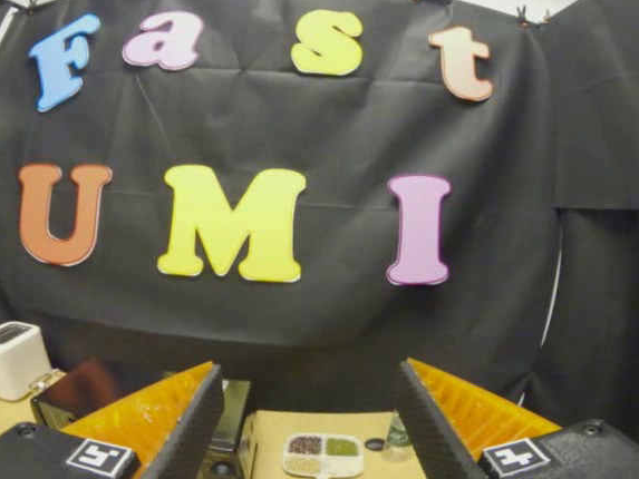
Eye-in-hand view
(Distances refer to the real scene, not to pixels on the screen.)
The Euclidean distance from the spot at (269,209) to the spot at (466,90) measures 65.0 centimetres.
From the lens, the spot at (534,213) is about 83.9 centimetres away.
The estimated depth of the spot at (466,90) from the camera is 84.6 centimetres.
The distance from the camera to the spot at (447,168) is 83.0 centimetres.
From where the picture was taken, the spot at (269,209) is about 81.7 centimetres away.
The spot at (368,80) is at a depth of 84.3 centimetres.
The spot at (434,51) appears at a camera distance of 85.0 centimetres.
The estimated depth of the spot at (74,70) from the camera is 71.1 centimetres.
